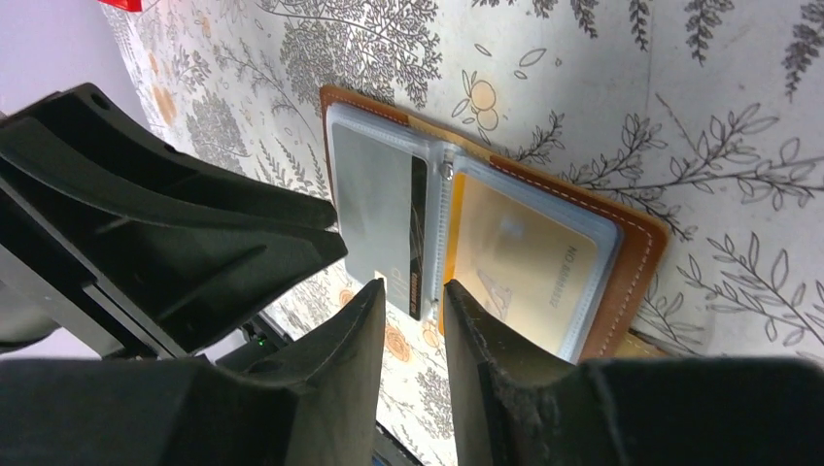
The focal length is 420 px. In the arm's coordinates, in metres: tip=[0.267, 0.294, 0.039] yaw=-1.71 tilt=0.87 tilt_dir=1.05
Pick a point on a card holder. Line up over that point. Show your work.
Card holder: pixel (453, 214)
Going straight down, the gripper lands at: (461, 260)
Error right in the picture ~ -0.005 m
Error up in the picture ~ 0.020 m
Picture right, in the arm's axes = (cos(yaw), sin(yaw)) = (cos(-1.71), sin(-1.71)) = (-0.139, -0.990)
Picture up, in the arm's axes = (-sin(yaw), cos(yaw)) = (0.990, -0.139)
Move = error right * picture right + error up * picture up = -0.005 * (-0.139, -0.990) + 0.020 * (0.990, -0.139) = (0.020, 0.002) m
New position = tip + move = (0.267, 0.294) + (0.020, 0.002) = (0.287, 0.296) m
Length of the move = sqrt(0.020**2 + 0.002**2) = 0.02010 m
Lined up to begin with (within 0.02 m)? 0.02010 >= 0.02, so no
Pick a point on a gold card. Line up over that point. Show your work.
Gold card: pixel (525, 257)
Going straight down, the gripper lands at: (461, 260)
Error right in the picture ~ 0.027 m
Error up in the picture ~ 0.015 m
Picture right, in the arm's axes = (cos(yaw), sin(yaw)) = (cos(-1.71), sin(-1.71)) = (-0.139, -0.990)
Picture up, in the arm's axes = (-sin(yaw), cos(yaw)) = (0.990, -0.139)
Move = error right * picture right + error up * picture up = 0.027 * (-0.139, -0.990) + 0.015 * (0.990, -0.139) = (0.011, -0.029) m
New position = tip + move = (0.267, 0.294) + (0.011, -0.029) = (0.278, 0.265) m
Length of the move = sqrt(0.011**2 + (-0.029)**2) = 0.031 m
Lined up to begin with (within 0.02 m)? 0.031 >= 0.02, so no
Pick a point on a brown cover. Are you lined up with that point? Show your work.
Brown cover: pixel (610, 342)
Going straight down, the gripper lands at: (461, 260)
Error right in the picture ~ 0.059 m
Error up in the picture ~ -0.003 m
Picture right, in the arm's axes = (cos(yaw), sin(yaw)) = (cos(-1.71), sin(-1.71)) = (-0.139, -0.990)
Picture up, in the arm's axes = (-sin(yaw), cos(yaw)) = (0.990, -0.139)
Move = error right * picture right + error up * picture up = 0.059 * (-0.139, -0.990) + (-0.003) * (0.990, -0.139) = (-0.011, -0.058) m
New position = tip + move = (0.267, 0.294) + (-0.011, -0.058) = (0.256, 0.236) m
Length of the move = sqrt((-0.011)**2 + (-0.058)**2) = 0.059 m
Lined up (within 0.02 m)? 0.059 >= 0.02, so no
